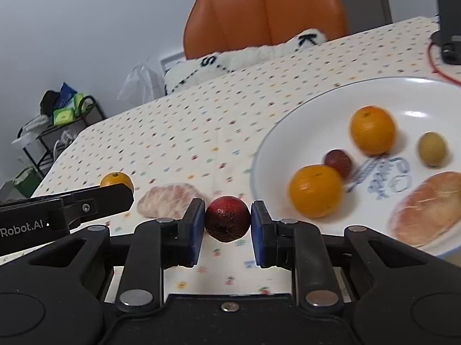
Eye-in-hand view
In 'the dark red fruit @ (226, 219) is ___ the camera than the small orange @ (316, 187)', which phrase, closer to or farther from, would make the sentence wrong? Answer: farther from
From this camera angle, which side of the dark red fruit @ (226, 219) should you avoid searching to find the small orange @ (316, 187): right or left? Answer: left
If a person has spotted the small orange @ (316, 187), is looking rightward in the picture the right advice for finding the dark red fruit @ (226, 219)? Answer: no
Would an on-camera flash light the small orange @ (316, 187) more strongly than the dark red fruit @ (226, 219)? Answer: no
